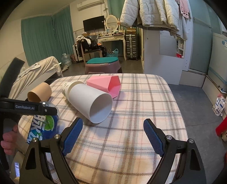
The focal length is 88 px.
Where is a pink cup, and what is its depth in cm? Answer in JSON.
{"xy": [107, 85], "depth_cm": 22.0}
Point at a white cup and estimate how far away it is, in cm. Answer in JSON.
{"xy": [91, 105], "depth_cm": 15.4}
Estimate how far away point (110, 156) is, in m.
0.131
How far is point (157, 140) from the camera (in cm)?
6.9
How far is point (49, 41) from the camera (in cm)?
222.0
